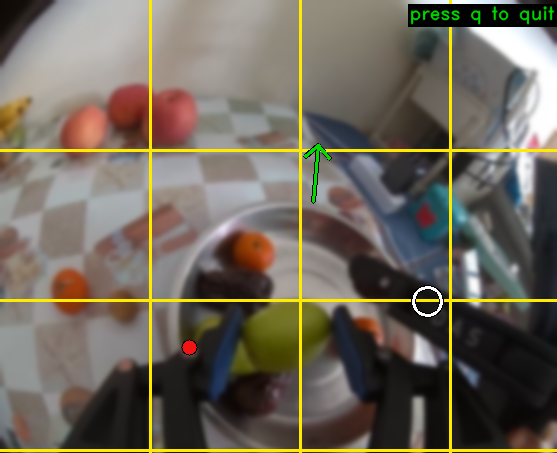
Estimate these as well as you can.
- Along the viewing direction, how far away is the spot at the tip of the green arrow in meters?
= 0.380
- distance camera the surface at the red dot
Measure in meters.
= 0.071
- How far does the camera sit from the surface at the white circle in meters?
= 0.072
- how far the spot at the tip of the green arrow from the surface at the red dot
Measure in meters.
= 0.377
